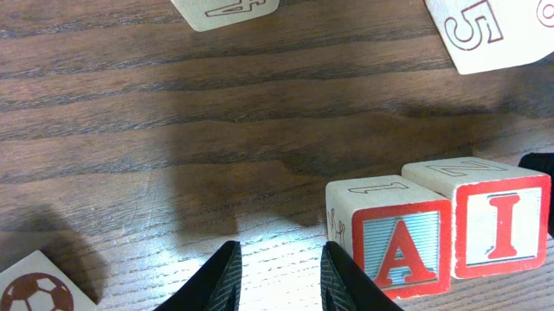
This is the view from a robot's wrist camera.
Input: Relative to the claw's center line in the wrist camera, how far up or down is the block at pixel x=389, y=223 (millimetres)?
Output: Up: 21 mm
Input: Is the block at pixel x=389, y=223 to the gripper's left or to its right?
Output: Right
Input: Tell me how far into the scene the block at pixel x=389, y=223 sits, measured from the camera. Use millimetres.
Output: 78 mm
